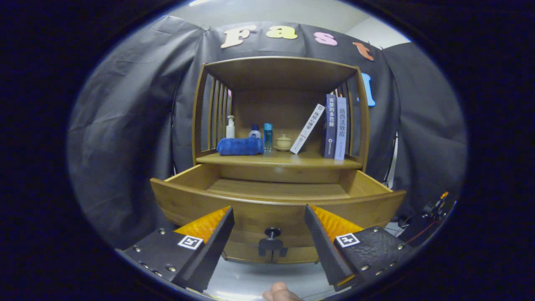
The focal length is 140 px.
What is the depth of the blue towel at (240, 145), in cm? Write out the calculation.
Real size ≈ 16.5 cm
Edges: (216, 147), (263, 145)
Size in pixels = sqrt((263 - 216)^2 + (147 - 145)^2) = 47 px
Depth = focal length * real size / size in pixels = 140 * 16.5 / 47 = 49.1 cm
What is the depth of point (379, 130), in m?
0.693
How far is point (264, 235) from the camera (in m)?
0.205
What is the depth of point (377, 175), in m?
0.804
